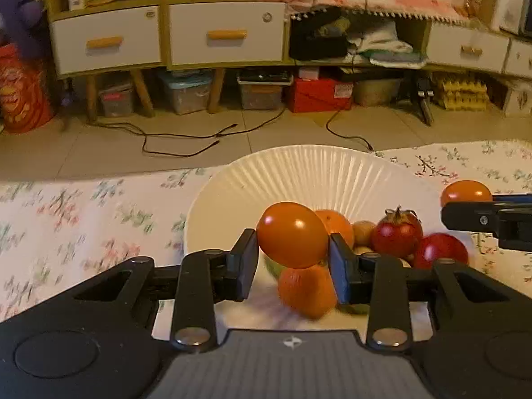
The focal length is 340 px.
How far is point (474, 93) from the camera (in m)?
1.317
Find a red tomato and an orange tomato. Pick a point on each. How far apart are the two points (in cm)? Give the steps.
Red tomato: at (435, 246), depth ≈ 19.8 cm
Orange tomato: at (293, 236), depth ≈ 13.8 cm
Offset in the image plane ≈ 9.5 cm
Depth offset = 19.8 − 13.8 = 6.0 cm
Straight-line distance = √(offset in the image plane² + depth offset²) = √(9.5² + 6.0²) = 11.2 cm
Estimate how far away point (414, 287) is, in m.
0.089
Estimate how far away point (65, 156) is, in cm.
86.2
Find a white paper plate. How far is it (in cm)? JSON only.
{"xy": [355, 183], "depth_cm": 29.4}
